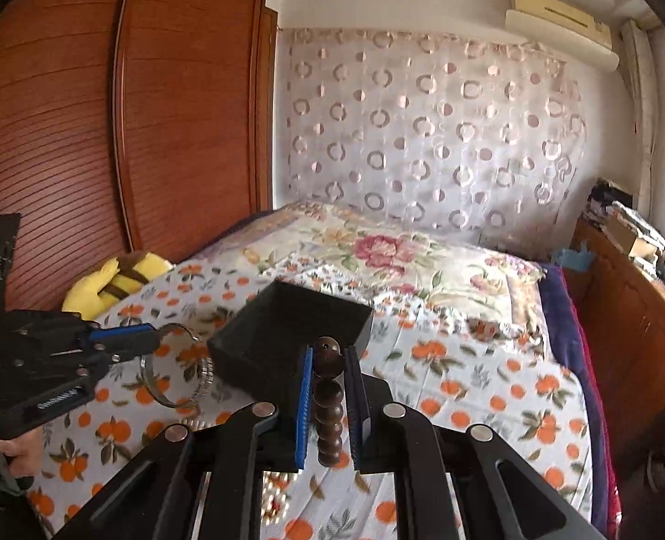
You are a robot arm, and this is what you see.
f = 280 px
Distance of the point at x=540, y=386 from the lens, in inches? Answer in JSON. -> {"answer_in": 10.1}
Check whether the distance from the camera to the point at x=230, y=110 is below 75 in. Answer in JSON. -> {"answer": true}
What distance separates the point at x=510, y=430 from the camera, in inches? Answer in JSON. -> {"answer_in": 8.4}
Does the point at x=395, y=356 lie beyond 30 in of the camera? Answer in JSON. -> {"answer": false}
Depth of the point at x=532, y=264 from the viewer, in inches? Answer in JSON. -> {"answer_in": 45.7}
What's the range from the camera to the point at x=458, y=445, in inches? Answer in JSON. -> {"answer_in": 2.5}
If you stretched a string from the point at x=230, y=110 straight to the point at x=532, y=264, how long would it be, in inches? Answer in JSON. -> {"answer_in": 62.6}
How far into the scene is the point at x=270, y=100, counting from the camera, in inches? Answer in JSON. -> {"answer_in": 77.6}
